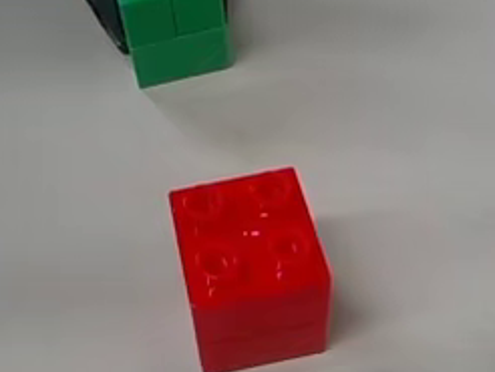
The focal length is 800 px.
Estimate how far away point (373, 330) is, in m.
0.19
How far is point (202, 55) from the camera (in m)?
0.24
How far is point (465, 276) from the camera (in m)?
0.20
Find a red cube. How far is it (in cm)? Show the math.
Location: (250, 268)
Opposite edges: (186, 284), (324, 256)
Size in pixels = sqrt((324 - 186)^2 + (284 - 256)^2) = 141 px
True size ≈ 2.8 cm
Distance from the camera = focal length * true size / size in pixels = 800 * 2.8 / 141 = 15.9 cm
